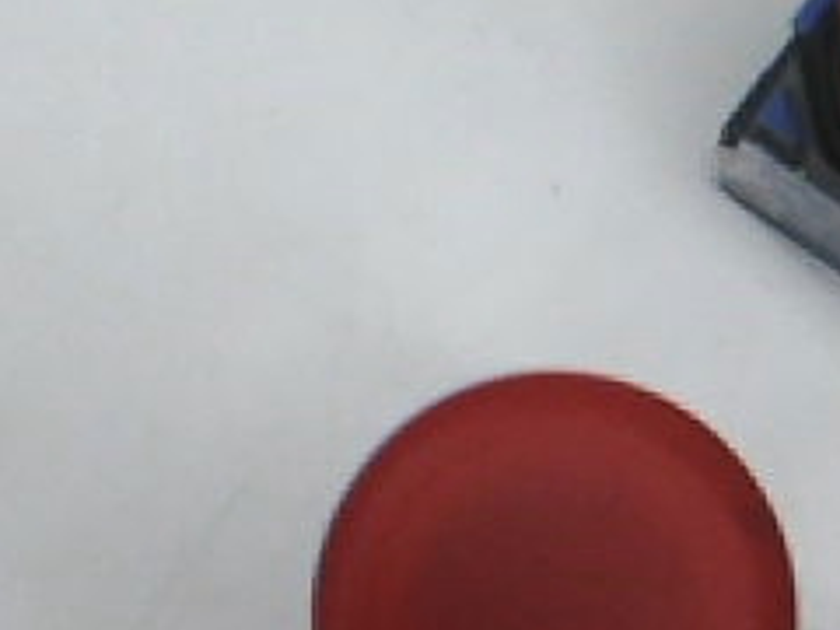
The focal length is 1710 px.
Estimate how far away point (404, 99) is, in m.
0.212
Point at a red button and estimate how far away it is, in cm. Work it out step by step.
Location: (554, 579)
Opposite edges: (316, 619), (792, 619)
Span in the image = 792 - 316 = 476 px
Actual span: about 3.7 cm
Depth = focal length * actual span / span in the image = 1710 * 3.7 / 476 = 13.3 cm
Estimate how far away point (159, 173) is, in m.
0.212
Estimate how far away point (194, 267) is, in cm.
21.1
